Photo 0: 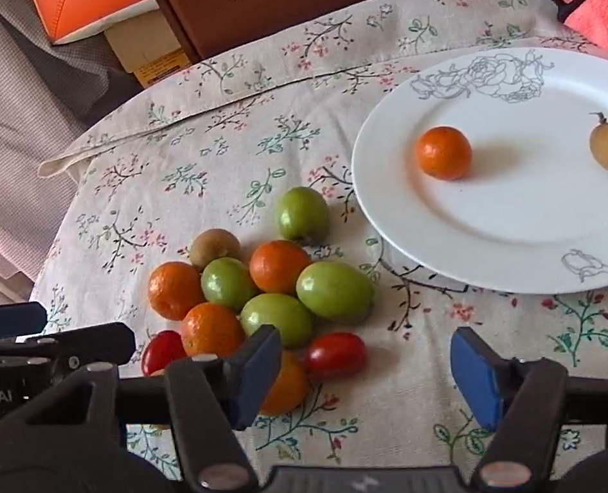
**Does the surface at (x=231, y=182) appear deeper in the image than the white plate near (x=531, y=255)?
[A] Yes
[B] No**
A

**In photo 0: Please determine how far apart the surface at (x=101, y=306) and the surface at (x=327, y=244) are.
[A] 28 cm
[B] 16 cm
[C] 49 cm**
B

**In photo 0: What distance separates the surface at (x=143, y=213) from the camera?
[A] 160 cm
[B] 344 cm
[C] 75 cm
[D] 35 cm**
D

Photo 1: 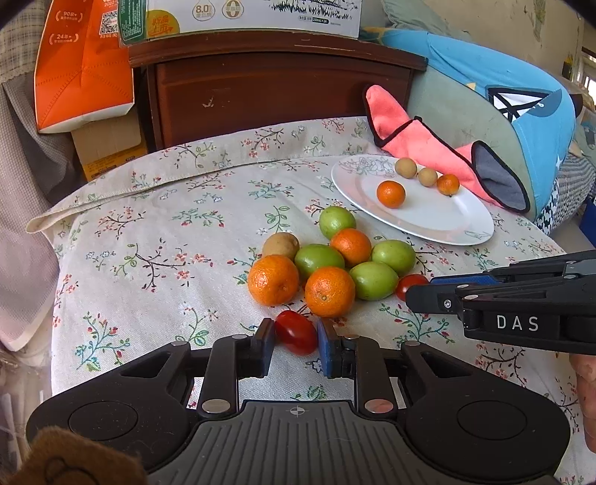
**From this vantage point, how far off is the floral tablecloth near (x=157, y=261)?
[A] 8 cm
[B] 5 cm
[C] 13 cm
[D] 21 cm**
D

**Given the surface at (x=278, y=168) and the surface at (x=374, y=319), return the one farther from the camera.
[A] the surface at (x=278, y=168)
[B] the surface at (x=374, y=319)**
A

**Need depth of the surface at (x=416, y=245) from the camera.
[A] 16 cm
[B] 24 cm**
B

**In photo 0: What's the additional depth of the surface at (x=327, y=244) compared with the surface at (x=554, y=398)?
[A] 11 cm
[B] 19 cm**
B

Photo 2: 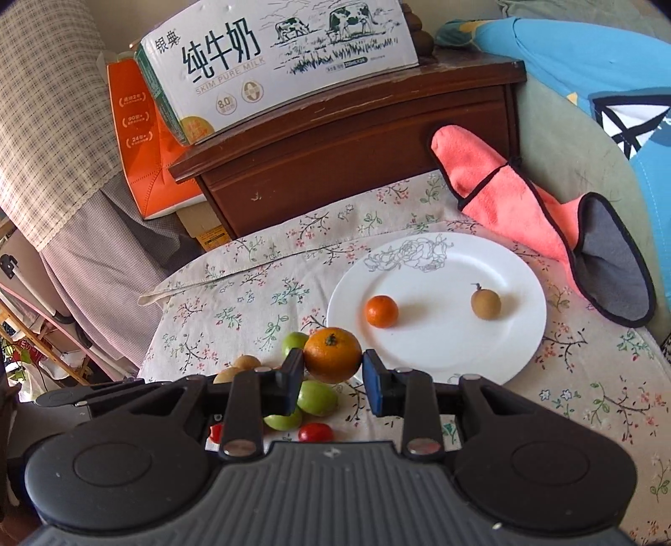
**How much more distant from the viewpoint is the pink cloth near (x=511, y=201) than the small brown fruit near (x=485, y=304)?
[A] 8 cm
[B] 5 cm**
A

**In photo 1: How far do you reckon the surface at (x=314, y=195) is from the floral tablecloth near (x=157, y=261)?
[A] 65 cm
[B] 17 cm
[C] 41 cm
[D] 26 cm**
B

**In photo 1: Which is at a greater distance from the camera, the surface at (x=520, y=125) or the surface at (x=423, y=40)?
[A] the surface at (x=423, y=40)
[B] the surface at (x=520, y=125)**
A

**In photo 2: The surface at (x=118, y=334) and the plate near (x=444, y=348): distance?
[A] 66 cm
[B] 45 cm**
A

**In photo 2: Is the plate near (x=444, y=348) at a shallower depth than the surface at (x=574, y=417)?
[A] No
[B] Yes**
A

